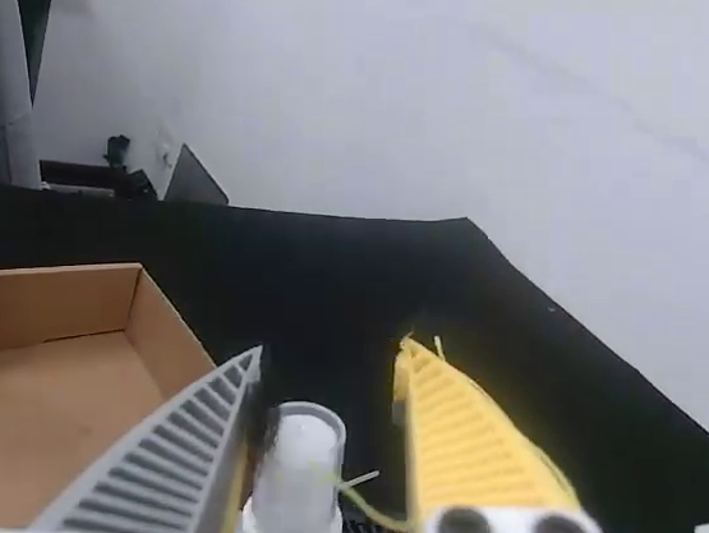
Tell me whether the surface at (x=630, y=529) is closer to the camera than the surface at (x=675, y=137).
yes
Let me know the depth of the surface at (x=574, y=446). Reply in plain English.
From the viewpoint of this photo, the surface at (x=574, y=446) is 48.8 cm away.
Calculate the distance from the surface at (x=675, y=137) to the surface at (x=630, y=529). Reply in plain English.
The straight-line distance between the surface at (x=675, y=137) and the surface at (x=630, y=529) is 44.9 cm.
